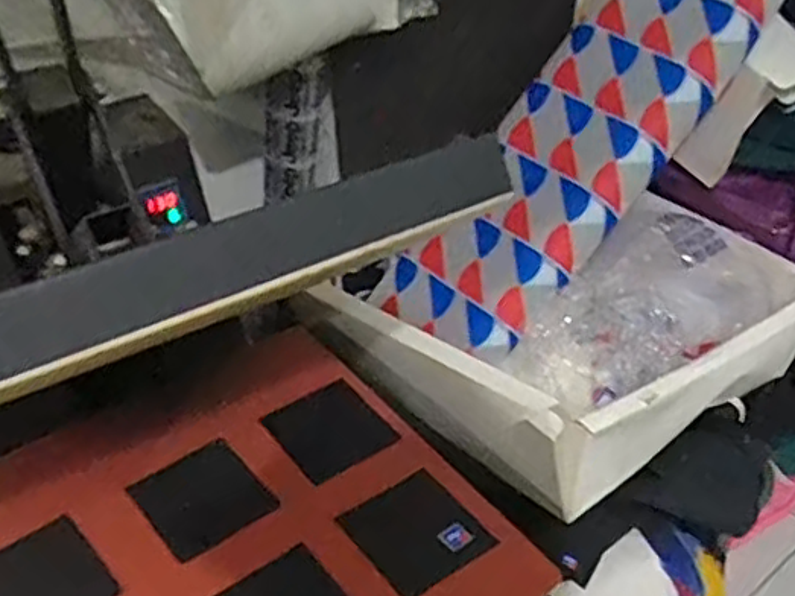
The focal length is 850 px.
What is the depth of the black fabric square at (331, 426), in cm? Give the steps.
Opposite edges: (262, 420), (399, 438)
Actual size ≈ 12.3 cm
Size in pixels = √((399 − 262)² + (438 − 420)²) = 138 px
Depth = focal length × actual size ÷ size in pixels = 850 × 12.3 ÷ 138 = 75.8 cm
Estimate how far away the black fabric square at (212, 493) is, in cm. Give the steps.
Opposite edges: (152, 528), (250, 469)
Actual size ≈ 9.2 cm
Size in pixels = √((250 − 152)² + (528 − 469)²) = 114 px
Depth = focal length × actual size ÷ size in pixels = 850 × 9.2 ÷ 114 = 68.6 cm
